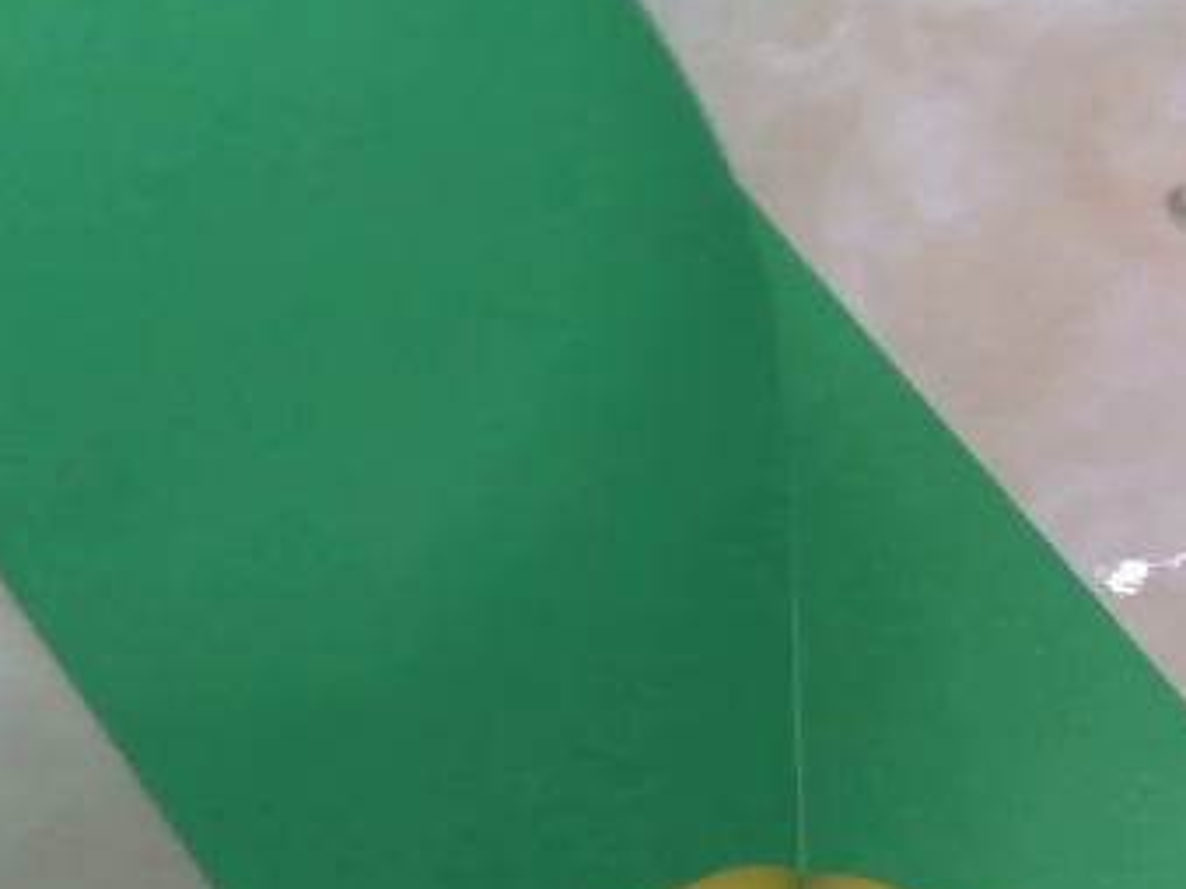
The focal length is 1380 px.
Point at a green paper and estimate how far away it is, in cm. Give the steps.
Position in the image: (225, 152)
Opposite edges: (129, 756), (781, 243)
Size in pixels = sqrt((781 - 129)^2 + (756 - 243)^2) = 830 px
Physical size: about 9.3 cm
Distance = focal length * physical size / size in pixels = 1380 * 9.3 / 830 = 15.5 cm
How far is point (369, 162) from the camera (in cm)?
16.5
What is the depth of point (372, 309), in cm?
16.1
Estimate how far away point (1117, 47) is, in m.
0.170
